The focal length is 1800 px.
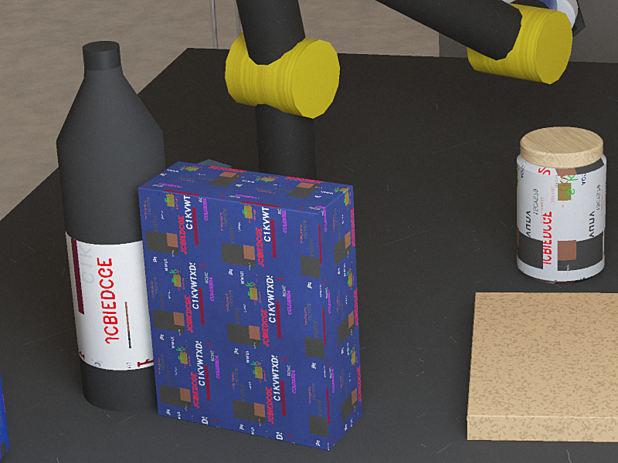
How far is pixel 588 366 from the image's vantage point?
151.7 centimetres

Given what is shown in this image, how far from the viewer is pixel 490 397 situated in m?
1.475

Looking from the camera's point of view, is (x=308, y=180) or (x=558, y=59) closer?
(x=308, y=180)

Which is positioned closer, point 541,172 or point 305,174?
point 541,172

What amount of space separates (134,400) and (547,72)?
0.630 m

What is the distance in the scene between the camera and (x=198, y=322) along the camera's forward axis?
1465 mm

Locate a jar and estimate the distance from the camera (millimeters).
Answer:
[561, 204], 1688 millimeters

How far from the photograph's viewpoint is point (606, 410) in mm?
1446

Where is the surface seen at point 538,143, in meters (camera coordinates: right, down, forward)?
(0.217, -0.083, 1.700)

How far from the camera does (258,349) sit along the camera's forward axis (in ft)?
4.746

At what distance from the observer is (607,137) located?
6.860 feet

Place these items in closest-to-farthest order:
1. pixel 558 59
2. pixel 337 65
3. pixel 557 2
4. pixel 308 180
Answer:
pixel 308 180 → pixel 337 65 → pixel 558 59 → pixel 557 2

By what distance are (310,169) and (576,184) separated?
0.285m

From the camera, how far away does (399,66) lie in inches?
93.53

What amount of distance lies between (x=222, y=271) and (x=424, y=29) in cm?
333.5

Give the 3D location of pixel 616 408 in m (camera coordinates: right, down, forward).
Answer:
(0.247, 0.143, 1.448)

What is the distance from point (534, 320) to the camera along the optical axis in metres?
1.603

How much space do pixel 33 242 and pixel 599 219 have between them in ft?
1.938
